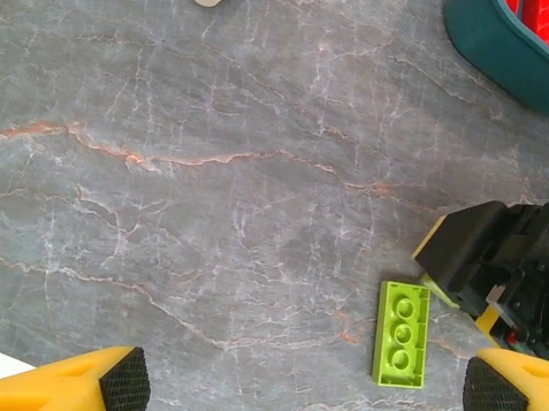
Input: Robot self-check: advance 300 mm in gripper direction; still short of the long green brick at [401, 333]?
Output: no
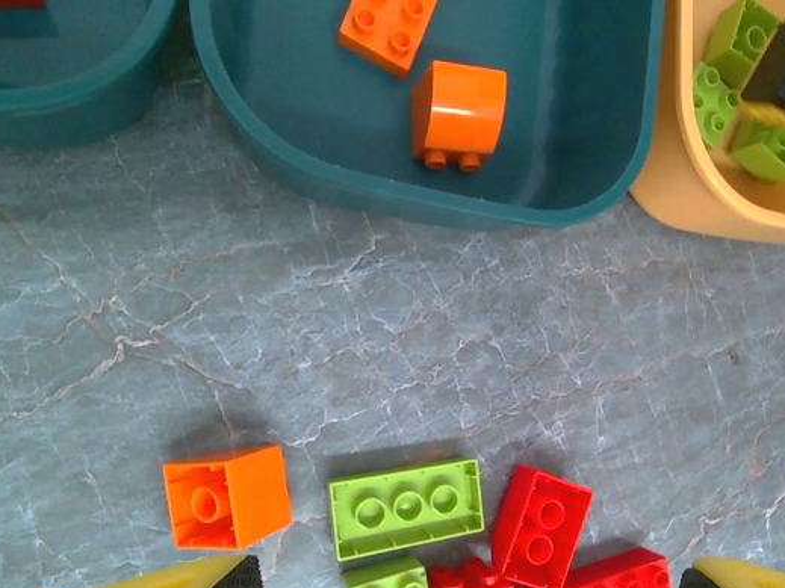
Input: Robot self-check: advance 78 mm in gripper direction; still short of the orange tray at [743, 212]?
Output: yes
